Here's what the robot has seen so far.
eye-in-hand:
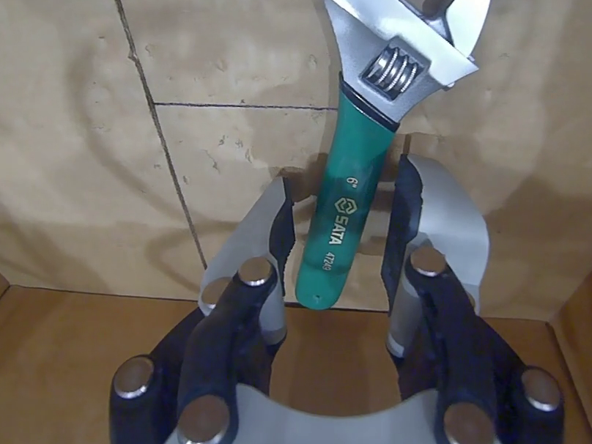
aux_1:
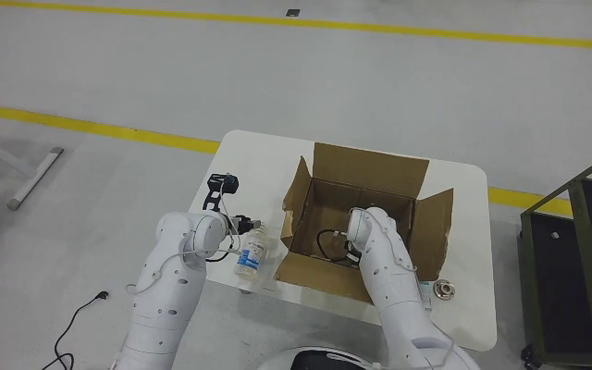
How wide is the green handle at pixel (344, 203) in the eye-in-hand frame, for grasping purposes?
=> 18 millimetres
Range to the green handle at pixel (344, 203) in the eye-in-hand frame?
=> 120 millimetres
